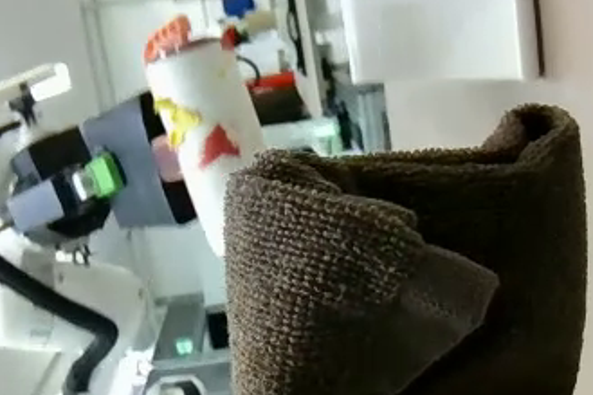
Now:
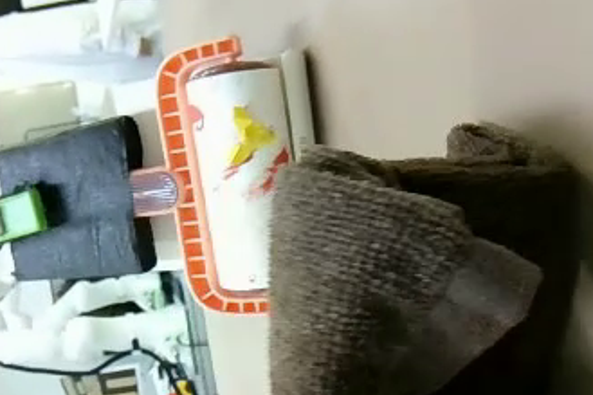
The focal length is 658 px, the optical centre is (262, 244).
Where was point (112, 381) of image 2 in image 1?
hidden
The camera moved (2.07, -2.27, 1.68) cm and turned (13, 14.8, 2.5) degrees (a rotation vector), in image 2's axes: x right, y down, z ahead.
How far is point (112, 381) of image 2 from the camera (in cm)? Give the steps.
Match in image 1: hidden, so can't triangulate
Depth: about 295.1 cm
